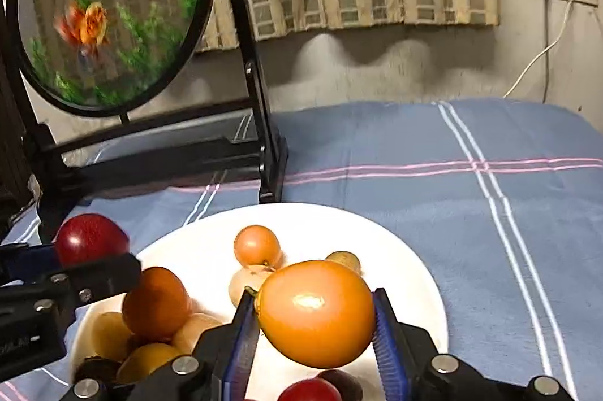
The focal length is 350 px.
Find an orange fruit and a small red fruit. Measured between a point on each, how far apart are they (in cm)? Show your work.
Orange fruit: pixel (316, 309), depth ≈ 9.7 cm
Small red fruit: pixel (87, 238), depth ≈ 14.0 cm
Offset across the image ≈ 11.1 cm
Depth offset = 14.0 − 9.7 = 4.3 cm
Distance = √(offset across the image² + depth offset²) = √(11.1² + 4.3²) = 11.9 cm
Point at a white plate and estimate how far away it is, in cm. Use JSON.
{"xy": [197, 251], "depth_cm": 29.0}
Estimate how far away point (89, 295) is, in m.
0.118
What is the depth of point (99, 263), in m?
0.128
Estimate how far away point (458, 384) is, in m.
0.066
